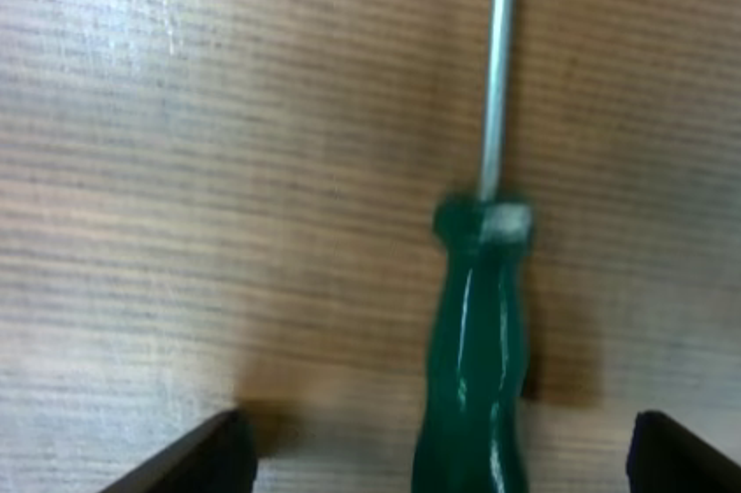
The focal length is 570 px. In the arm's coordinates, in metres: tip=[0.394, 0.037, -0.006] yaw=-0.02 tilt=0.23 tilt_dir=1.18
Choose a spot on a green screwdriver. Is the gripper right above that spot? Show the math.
Green screwdriver: at (467, 474)
Where the gripper would land: (443, 438)
Error right in the picture ≈ 0.003 m
Error up in the picture ≈ -0.002 m
Picture right, in the arm's axes = (cos(yaw), sin(yaw)) = (cos(-0.02), sin(-0.02)) = (1.000, -0.020)
Picture up, in the arm's axes = (-sin(yaw), cos(yaw)) = (0.020, 1.000)
Move = error right * picture right + error up * picture up = 0.003 * (1.000, -0.020) + (-0.002) * (0.020, 1.000) = (0.003, -0.002) m
New position = tip + move = (0.394, 0.037) + (0.003, -0.002) = (0.397, 0.035) m
Distance to move = sqrt(0.003^2 + (-0.002)^2) = 0.004 m
Lined up (within 0.02 m)? 0.004 < 0.02, so yes
